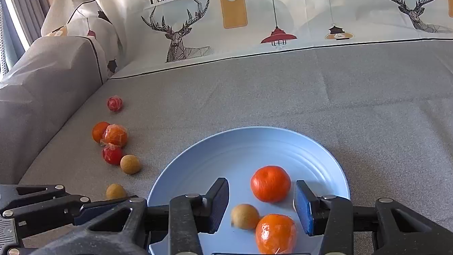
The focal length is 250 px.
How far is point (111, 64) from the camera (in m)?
0.585
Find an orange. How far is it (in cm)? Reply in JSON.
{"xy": [276, 230], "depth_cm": 18.6}
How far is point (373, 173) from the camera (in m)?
0.251
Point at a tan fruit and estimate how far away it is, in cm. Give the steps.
Position in the image: (244, 217)
Opposite edges: (245, 203), (245, 229)
Size in pixels = 229 - 203 = 26 px
Real size ~ 2.3 cm
Depth = focal length * real size / size in pixels = 250 * 2.3 / 26 = 22.1 cm
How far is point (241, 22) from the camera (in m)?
0.580
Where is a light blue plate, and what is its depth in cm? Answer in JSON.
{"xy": [232, 154], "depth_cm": 29.6}
